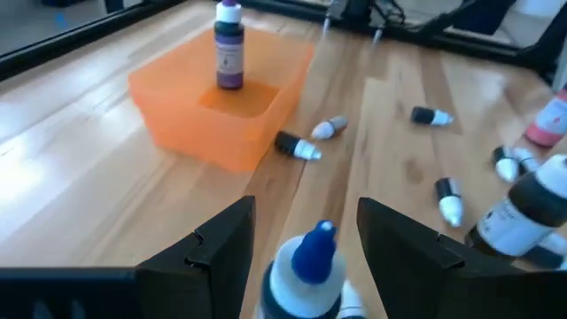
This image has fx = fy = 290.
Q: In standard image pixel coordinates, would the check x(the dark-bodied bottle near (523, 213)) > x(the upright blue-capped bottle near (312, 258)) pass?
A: Yes.
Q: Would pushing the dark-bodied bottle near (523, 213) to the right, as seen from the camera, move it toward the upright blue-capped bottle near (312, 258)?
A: No.
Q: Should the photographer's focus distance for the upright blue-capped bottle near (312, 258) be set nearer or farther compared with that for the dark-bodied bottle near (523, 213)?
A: Nearer.
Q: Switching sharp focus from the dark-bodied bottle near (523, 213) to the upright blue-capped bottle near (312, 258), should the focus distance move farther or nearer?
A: Nearer.
